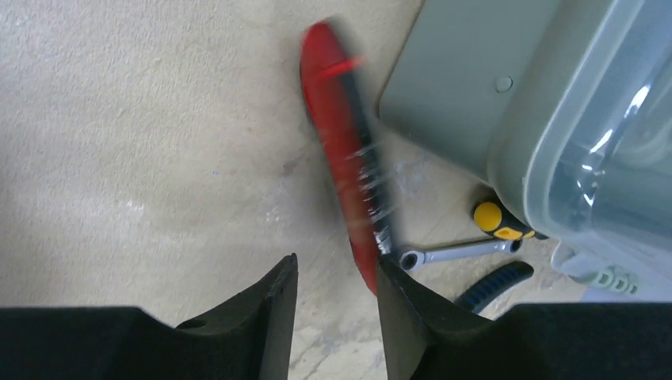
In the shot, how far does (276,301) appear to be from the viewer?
9.4 cm

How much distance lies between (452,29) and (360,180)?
75 millimetres

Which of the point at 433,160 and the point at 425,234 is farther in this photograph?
the point at 425,234

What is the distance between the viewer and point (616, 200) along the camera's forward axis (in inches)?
3.56

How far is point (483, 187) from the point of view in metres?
0.26

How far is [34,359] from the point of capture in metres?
0.03

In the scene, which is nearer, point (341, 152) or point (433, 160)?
point (341, 152)

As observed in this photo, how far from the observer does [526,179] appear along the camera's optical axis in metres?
0.09

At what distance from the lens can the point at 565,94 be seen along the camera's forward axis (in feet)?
0.29

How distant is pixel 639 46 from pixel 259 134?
5.47 inches

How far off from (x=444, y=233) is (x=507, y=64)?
0.534 feet

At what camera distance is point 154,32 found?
5.15 inches

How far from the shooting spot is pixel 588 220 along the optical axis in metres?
0.09

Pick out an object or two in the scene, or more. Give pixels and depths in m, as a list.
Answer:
- yellow-and-black handle [499, 220]: 0.240 m
- small wrench [456, 252]: 0.263 m

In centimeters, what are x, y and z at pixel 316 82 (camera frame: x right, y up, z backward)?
(-1.1, 4.7, -14.5)

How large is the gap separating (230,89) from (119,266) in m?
0.10

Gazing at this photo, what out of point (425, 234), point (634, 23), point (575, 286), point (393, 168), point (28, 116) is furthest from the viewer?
point (575, 286)

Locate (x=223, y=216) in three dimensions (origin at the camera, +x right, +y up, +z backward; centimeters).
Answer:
(-5.9, -1.1, -17.1)
